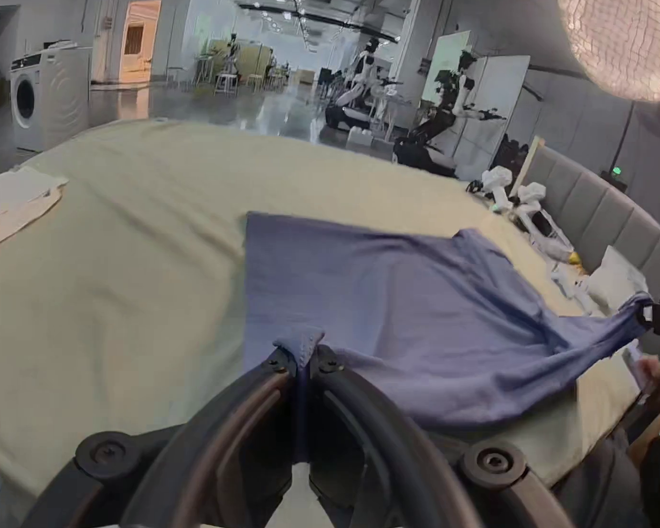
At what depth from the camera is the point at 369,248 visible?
47.7 cm

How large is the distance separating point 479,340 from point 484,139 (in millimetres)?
3226

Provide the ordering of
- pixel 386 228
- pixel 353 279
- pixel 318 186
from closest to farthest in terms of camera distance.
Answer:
pixel 353 279, pixel 386 228, pixel 318 186

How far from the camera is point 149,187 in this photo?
1.454ft

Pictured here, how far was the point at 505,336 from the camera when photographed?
0.372 m

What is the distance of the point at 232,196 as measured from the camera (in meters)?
0.502

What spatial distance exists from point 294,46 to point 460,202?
23.387 ft

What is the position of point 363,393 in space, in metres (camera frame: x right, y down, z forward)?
(0.011, 0.041, 0.080)

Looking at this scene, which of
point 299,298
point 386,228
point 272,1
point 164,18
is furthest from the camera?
point 272,1

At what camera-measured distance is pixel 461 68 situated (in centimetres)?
213.1

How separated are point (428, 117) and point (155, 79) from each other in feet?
20.847

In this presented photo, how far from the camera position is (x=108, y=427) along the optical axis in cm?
15.3

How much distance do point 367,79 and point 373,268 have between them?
3.891 meters

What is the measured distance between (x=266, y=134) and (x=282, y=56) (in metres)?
6.797

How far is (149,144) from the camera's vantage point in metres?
0.608

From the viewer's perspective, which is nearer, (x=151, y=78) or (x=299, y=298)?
(x=299, y=298)

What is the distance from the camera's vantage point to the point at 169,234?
1.190ft

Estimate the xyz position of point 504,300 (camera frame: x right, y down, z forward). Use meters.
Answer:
(0.315, 0.073, 0.427)

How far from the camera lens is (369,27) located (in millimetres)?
5165

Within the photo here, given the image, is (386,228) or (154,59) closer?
(386,228)

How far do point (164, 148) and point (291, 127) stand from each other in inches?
127.04

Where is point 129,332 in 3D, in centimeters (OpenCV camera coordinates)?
(-20.9, 7.9, 23.1)

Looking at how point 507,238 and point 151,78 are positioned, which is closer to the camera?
point 507,238
